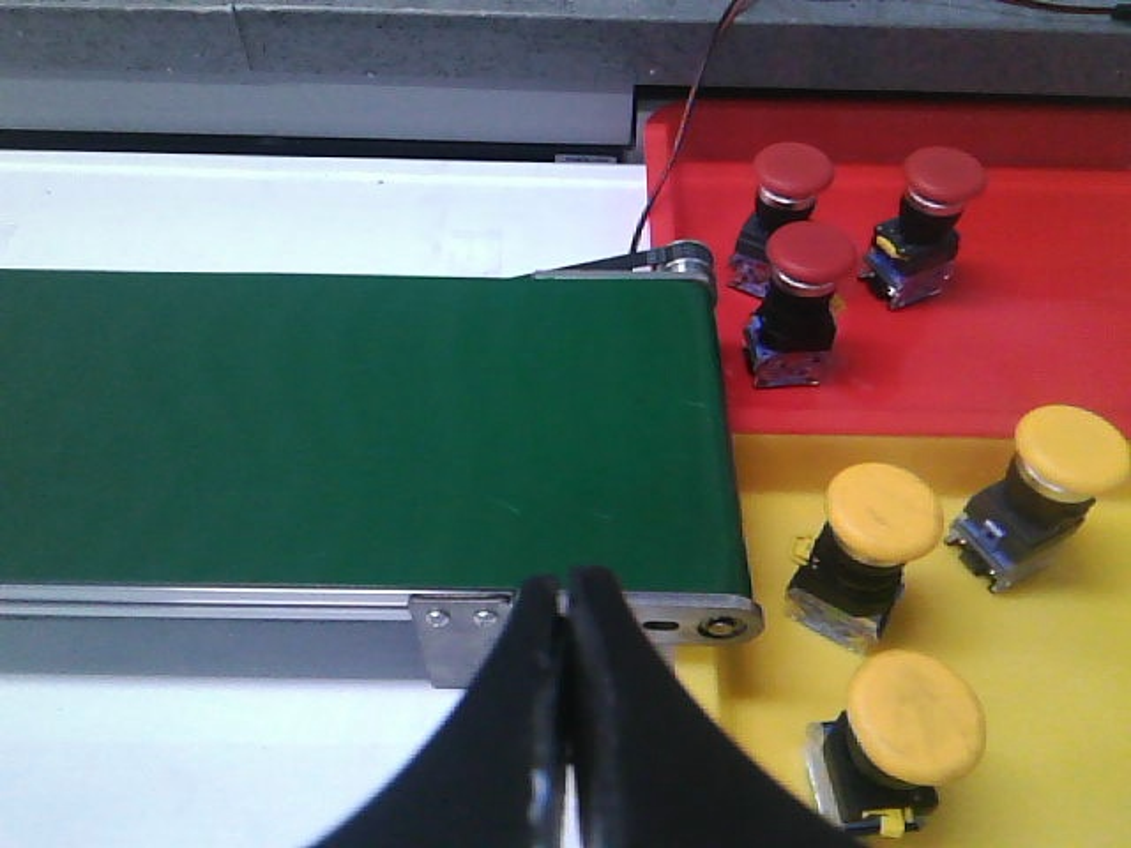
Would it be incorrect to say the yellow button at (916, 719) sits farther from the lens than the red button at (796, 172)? yes
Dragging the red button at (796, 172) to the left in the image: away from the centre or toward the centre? toward the centre
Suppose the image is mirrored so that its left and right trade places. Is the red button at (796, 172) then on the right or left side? left
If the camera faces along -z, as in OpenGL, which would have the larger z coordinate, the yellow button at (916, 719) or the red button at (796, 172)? the yellow button
